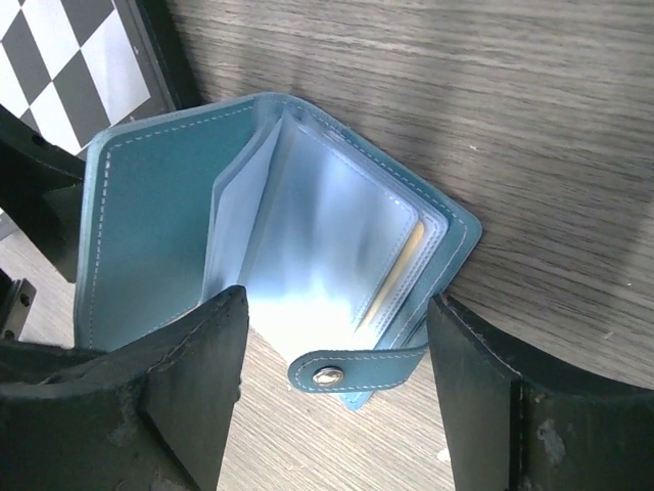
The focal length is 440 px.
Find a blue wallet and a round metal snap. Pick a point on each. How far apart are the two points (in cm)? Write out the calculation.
Blue wallet: at (242, 194), depth ≈ 15.0 cm
Round metal snap: at (329, 375), depth ≈ 13.8 cm
Offset in the image plane ≈ 6.5 cm
Depth offset = 15.0 − 13.8 = 1.2 cm
Straight-line distance = √(offset in the image plane² + depth offset²) = √(6.5² + 1.2²) = 6.6 cm
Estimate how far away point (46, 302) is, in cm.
37.8
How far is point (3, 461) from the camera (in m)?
0.047
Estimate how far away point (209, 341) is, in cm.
10.5
